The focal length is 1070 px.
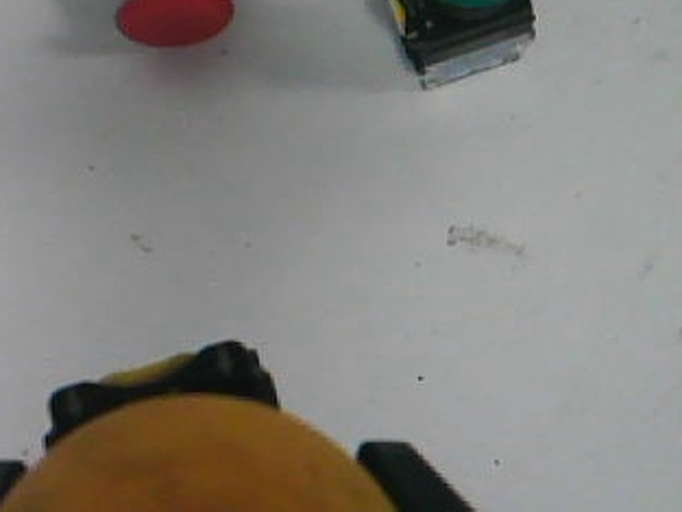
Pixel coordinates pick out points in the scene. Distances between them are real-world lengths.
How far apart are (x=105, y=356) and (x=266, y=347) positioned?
50 millimetres

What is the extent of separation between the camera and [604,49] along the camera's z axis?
0.340m

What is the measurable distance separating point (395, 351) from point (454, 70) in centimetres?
8.6

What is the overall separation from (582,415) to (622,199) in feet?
0.214

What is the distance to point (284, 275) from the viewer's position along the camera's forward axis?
1.079ft

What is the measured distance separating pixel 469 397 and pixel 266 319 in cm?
6.4

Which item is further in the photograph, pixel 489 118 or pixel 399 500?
pixel 489 118

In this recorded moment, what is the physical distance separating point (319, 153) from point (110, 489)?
258 millimetres

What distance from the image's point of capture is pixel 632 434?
1.075 feet

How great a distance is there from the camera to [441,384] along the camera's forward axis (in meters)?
0.330

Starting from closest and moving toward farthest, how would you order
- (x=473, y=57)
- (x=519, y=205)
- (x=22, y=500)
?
(x=22, y=500) < (x=473, y=57) < (x=519, y=205)

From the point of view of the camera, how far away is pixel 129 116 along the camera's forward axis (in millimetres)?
332

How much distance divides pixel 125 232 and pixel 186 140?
0.113 ft

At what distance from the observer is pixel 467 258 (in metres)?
0.334

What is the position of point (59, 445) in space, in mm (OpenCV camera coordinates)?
(-23, 16, 87)

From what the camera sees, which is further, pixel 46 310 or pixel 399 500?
pixel 46 310

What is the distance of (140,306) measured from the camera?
0.327 meters

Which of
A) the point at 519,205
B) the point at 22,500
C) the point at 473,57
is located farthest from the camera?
the point at 519,205

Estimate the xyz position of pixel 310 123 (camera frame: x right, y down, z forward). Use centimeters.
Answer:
(-0.9, -4.2, 33.3)

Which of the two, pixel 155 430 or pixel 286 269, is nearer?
pixel 155 430

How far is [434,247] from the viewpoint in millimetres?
334

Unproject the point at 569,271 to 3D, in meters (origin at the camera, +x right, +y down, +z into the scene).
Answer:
(0.068, 0.004, 0.333)

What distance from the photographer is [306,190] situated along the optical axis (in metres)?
0.332
